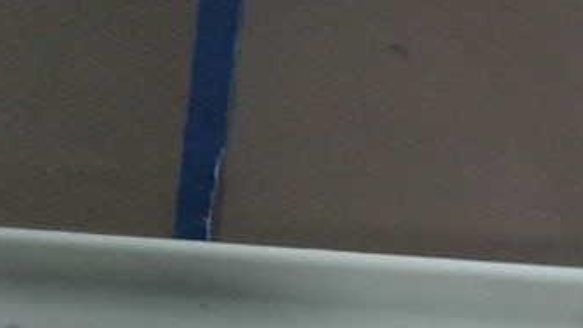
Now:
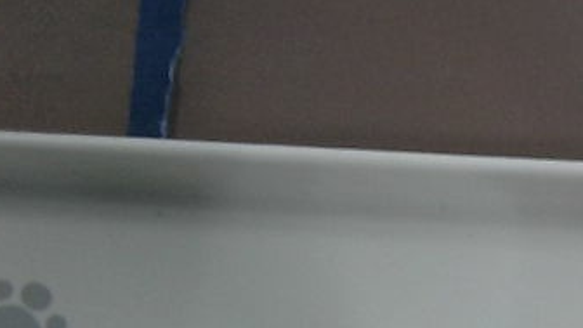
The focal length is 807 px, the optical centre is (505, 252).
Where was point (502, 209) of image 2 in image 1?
[526, 307]
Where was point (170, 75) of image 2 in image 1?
[215, 174]
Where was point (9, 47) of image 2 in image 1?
[64, 144]
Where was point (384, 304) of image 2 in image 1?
out of view
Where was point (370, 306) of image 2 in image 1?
out of view
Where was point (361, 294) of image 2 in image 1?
out of view
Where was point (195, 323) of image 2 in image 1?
out of view
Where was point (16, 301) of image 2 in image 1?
out of view
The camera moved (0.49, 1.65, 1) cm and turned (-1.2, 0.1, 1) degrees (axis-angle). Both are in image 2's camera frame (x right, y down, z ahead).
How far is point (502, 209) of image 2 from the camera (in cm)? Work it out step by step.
Same point in image 1: (526, 307)
Lens distortion: small
With the camera's turn undone = (526, 307) rotated by (1.2, -0.1, -1) degrees = (525, 290)
Disparity in y = 290 - 209 = 81 px
Pixels from centre = 290 - 252 = 38 px
Depth = (focal length × move down - pixels from centre × move ahead) / disparity = (807 × 1.65 - 38 × 1) / 81 = (1331.55 - 38) / 81 = 1293.55 / 81 = 16.0 cm
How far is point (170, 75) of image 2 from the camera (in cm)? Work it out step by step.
Same point in image 1: (215, 174)
Lens distortion: small
With the camera's turn undone = (215, 174) rotated by (1.2, -0.1, -1) degrees = (211, 162)
Disparity in y = 162 - 75 = 87 px
Pixels from centre = 162 - 252 = -90 px
Depth = (focal length × move down - pixels from centre × move ahead) / disparity = (807 × 1.65 - (-90) × 1) / 87 = (1331.55 - (-90)) / 87 = 1421.55 / 87 = 16.3 cm
